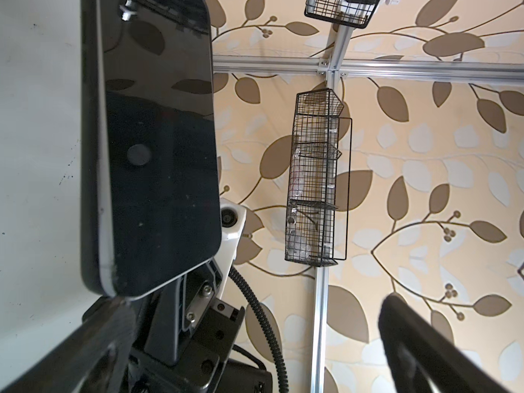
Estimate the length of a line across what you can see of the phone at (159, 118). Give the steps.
Physical size: about 6.4 cm
Endpoints: (82, 118), (212, 118)
Size in pixels = 212 - 82 = 130 px
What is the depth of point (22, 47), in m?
0.280
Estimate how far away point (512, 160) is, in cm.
65.6
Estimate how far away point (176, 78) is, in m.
0.128
